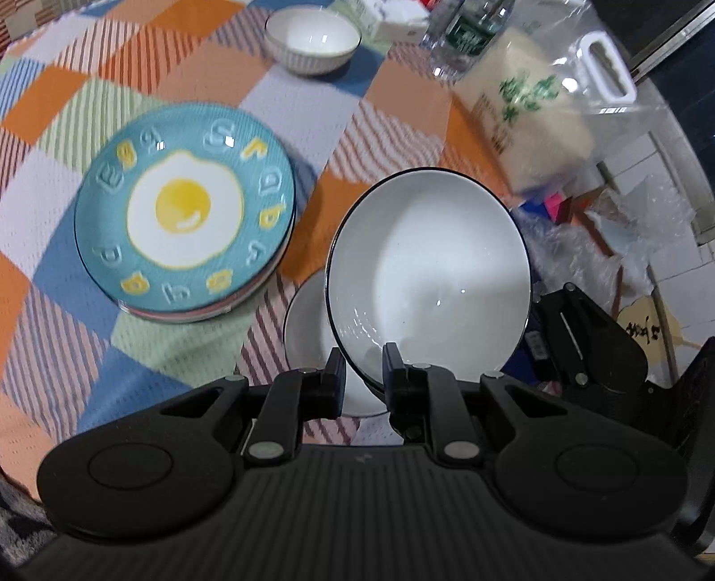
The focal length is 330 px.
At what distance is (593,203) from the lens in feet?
1.97

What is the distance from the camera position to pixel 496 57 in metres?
0.33

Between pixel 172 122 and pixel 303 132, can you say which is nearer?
pixel 172 122

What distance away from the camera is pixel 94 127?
0.853ft

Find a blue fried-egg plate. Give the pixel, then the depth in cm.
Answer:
(183, 209), 25.6 cm

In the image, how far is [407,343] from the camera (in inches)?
7.11

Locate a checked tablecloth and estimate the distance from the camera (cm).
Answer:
[90,357], 21.5 cm

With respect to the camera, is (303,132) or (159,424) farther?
(303,132)

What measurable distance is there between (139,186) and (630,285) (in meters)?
0.87

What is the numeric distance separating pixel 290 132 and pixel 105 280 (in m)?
0.24

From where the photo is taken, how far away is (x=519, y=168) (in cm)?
38.3

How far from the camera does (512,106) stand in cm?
33.1

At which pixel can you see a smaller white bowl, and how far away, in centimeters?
[312, 40], 35.9 centimeters

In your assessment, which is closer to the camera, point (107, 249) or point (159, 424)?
point (159, 424)

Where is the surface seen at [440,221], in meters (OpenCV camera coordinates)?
(0.044, -0.031, 0.183)

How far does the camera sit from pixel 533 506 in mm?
42

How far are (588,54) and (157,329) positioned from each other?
0.55 meters

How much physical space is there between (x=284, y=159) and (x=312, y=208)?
0.06m

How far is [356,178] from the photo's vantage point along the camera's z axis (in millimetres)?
346

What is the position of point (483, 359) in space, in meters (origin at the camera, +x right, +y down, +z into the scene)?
(0.066, 0.045, 0.170)
